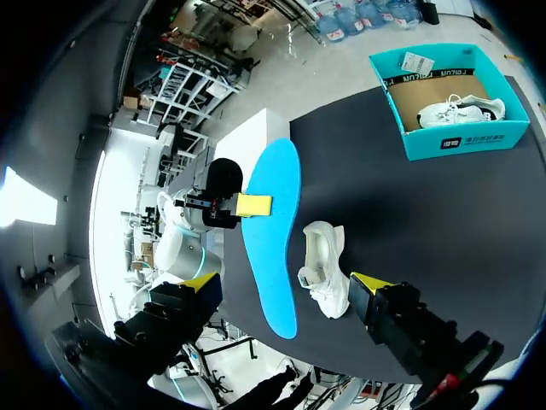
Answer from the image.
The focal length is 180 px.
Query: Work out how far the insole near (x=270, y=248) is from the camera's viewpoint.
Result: 19.5 cm
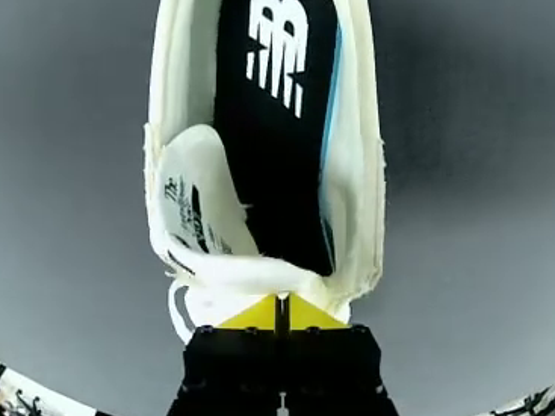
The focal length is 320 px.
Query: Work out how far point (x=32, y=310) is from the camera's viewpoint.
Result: 28.8 cm
